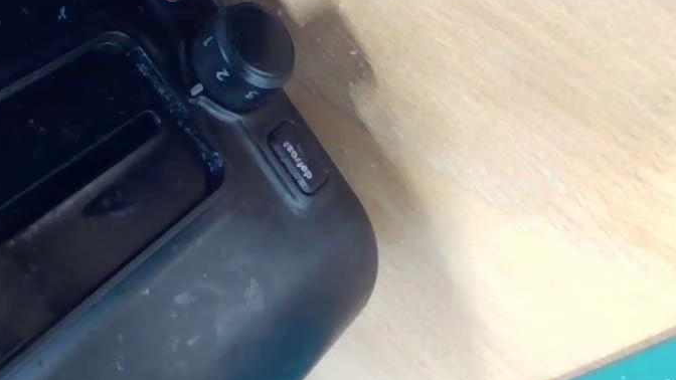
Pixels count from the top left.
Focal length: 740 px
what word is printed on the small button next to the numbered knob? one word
defrost
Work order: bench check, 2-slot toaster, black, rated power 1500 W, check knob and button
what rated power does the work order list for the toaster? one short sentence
The work order lists a rated power of 1500 W.
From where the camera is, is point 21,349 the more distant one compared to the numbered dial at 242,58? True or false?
false
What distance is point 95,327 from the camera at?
7.6 inches
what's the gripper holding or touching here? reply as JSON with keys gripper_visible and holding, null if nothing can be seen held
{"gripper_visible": false, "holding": null}
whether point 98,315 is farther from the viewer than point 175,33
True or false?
false
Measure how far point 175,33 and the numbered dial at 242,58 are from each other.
1.1 inches
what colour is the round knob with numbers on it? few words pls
black with pale markings
